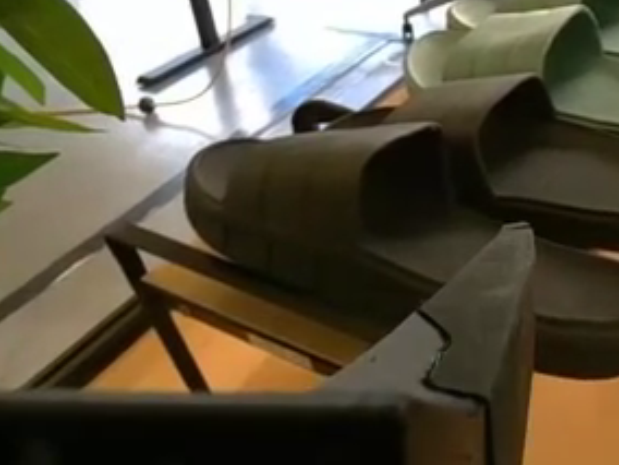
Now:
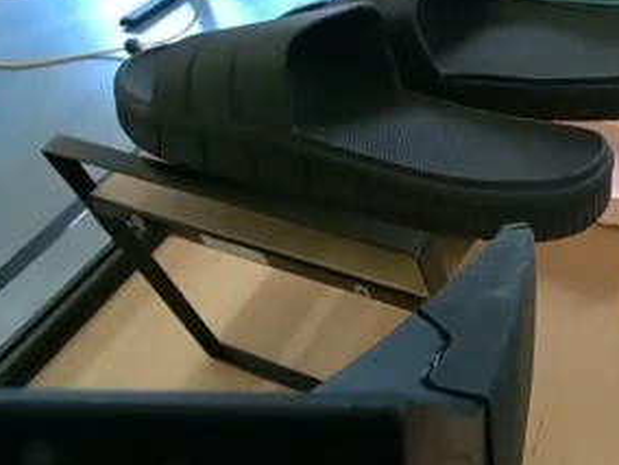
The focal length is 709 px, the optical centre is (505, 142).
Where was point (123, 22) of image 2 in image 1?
[139, 81]
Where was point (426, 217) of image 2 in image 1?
hidden
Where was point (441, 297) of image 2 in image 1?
on the gripper
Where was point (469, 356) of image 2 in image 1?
on the gripper
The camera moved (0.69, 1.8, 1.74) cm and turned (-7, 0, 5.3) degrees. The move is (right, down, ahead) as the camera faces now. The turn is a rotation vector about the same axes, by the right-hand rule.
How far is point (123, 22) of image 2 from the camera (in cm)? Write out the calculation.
Match in image 1: (139, 81)
Lens distortion: small
Corrected for the turn = (139, 81) rotated by (7, 0, -5.3) degrees = (125, 27)
Disparity in y = 27 - 22 = 5 px, too small to triangulate
Estimated depth ≈ 284.8 cm
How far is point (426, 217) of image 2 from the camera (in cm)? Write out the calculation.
Match in image 1: hidden, so can't triangulate
Estimated depth ≈ 26.5 cm
